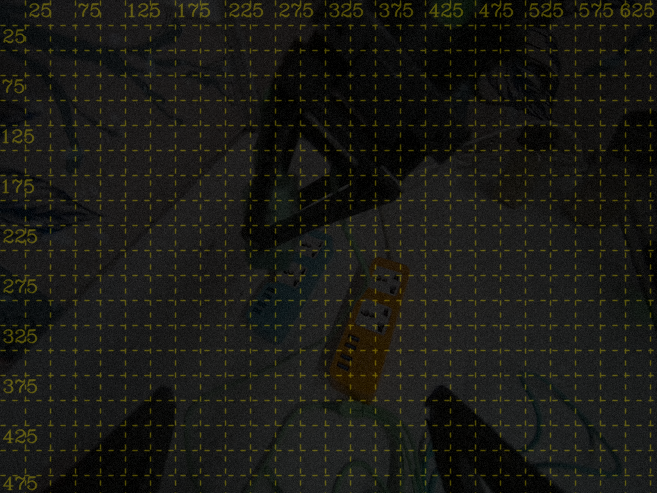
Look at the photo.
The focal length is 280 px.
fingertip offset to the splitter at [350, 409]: right: 5.0 cm, down: 17.9 cm, forward: 11.4 cm
